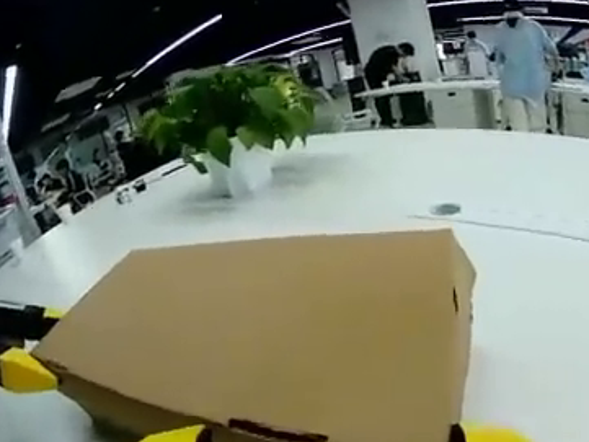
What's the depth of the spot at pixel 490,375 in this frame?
188 mm.

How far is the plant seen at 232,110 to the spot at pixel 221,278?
490 mm.

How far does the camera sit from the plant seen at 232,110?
630 mm.

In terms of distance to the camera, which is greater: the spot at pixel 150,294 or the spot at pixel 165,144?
The spot at pixel 165,144.

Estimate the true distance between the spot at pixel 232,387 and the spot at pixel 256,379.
11 mm.

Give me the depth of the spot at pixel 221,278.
215 mm.

